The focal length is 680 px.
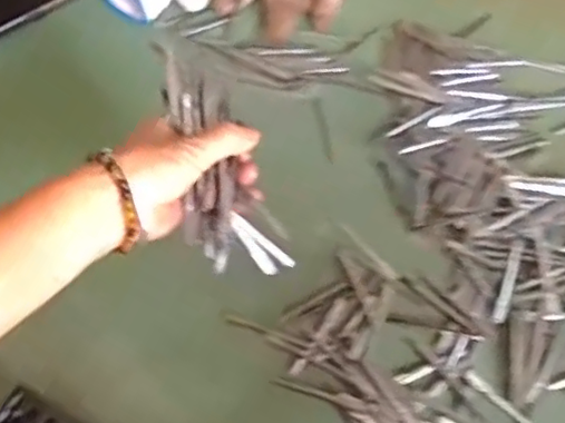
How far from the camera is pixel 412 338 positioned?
51.1cm

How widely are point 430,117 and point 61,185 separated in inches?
14.06

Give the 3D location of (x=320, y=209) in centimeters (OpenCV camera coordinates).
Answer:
(2.9, -0.2, 55.7)

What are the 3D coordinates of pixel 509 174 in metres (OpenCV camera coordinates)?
(0.180, -0.031, 0.589)

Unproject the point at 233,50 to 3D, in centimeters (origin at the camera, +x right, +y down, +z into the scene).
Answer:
(-4.6, -15.0, 63.2)

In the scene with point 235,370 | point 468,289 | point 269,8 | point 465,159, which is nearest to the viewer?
point 235,370

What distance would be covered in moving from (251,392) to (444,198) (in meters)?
0.220

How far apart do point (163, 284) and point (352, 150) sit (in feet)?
0.668

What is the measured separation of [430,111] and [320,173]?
4.61 inches

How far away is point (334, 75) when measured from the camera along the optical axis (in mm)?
622

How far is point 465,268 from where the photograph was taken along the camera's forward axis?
54.5 cm

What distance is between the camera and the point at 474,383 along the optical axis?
0.502m

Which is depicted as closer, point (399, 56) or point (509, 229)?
point (509, 229)

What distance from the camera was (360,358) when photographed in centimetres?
49.1

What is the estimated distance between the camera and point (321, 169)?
0.574m

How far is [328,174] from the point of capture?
0.574 m

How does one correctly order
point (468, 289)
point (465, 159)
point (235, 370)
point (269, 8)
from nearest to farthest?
point (235, 370) → point (468, 289) → point (465, 159) → point (269, 8)

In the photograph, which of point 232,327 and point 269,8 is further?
point 269,8

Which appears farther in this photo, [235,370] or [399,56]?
[399,56]

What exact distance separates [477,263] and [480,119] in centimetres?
14.1

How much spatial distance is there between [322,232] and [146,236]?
7.15 inches

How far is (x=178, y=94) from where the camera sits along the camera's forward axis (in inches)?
17.44

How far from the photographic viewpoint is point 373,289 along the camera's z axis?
0.525 m
